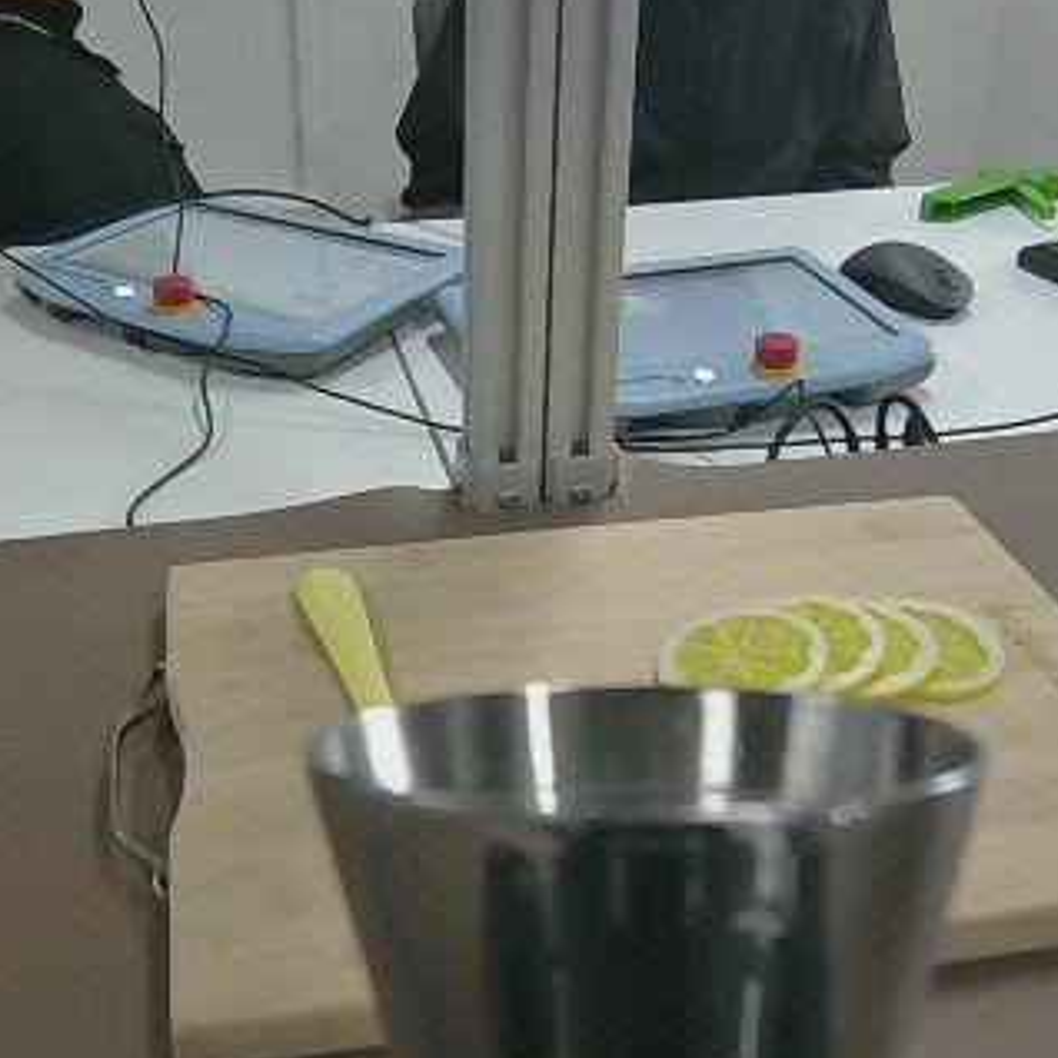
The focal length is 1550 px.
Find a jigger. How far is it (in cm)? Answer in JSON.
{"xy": [650, 909], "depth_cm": 9.7}
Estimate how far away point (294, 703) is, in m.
0.520
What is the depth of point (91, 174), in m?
1.384
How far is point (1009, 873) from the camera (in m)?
0.451
